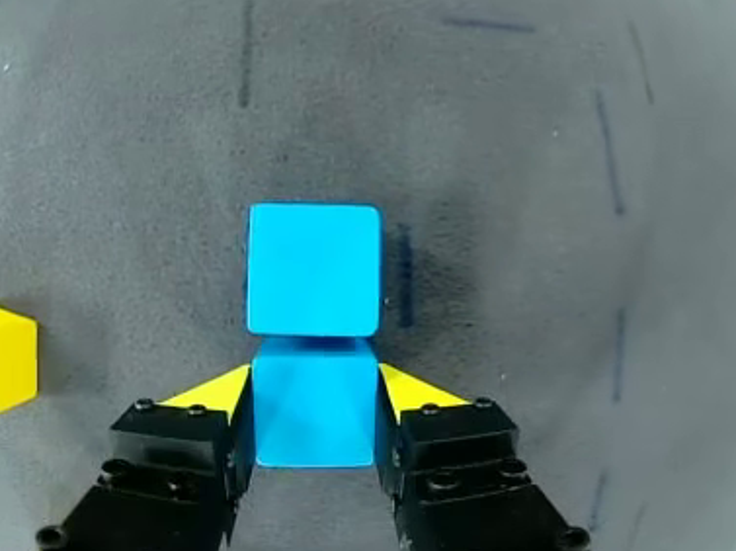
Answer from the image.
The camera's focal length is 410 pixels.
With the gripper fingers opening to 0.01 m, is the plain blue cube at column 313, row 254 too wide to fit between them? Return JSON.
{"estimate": true}
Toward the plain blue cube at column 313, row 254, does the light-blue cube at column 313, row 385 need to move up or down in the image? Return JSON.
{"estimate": "up"}
